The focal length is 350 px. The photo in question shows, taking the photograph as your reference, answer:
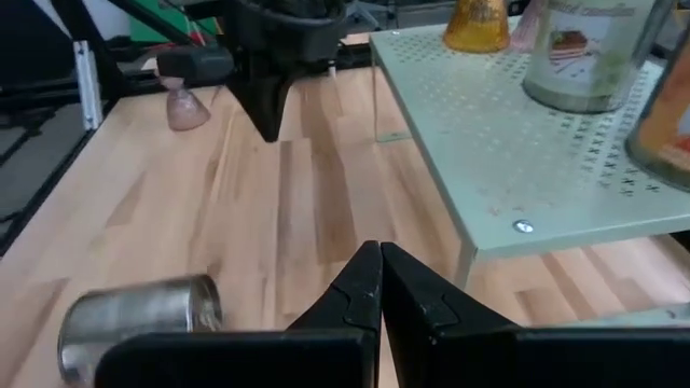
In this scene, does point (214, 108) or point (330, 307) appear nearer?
point (330, 307)

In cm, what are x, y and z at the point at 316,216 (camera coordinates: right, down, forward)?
(-4.1, 2.5, 40.9)

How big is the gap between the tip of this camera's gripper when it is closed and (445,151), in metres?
0.146

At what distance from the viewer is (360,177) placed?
0.453 metres

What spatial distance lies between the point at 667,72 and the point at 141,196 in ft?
1.731

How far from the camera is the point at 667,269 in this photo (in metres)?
0.326

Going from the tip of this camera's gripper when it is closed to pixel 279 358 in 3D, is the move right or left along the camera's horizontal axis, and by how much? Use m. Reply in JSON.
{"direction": "left", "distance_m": 0.018}

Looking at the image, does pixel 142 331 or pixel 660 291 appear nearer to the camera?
pixel 142 331

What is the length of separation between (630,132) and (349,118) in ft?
1.256

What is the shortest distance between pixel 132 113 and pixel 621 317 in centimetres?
74.8

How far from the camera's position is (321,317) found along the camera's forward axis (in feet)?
0.200

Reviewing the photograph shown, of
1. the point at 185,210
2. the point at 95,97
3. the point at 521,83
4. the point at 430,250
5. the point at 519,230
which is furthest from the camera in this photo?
the point at 95,97

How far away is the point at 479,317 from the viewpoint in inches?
2.40

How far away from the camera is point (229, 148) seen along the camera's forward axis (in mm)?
522

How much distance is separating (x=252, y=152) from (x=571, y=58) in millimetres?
402

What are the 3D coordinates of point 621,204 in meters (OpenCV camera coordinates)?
(0.149, 0.005, 0.192)

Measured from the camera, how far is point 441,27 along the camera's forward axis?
40.9 centimetres

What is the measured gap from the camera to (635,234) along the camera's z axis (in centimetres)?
18.5

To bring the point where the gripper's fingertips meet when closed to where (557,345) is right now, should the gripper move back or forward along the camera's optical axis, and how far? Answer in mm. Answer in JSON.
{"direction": "back", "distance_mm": 74}

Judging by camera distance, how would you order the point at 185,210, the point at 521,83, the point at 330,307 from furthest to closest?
the point at 185,210
the point at 521,83
the point at 330,307

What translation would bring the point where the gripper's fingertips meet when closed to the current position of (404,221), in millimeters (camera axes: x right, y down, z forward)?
(49, 12, 285)

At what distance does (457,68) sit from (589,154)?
14.9 centimetres

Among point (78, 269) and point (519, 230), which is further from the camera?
point (78, 269)

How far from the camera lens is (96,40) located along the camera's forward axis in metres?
0.606

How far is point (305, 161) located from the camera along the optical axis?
0.486 meters

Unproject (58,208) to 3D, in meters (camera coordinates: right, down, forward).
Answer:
(-0.381, 0.018, 0.449)

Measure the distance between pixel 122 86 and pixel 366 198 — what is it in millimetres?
559
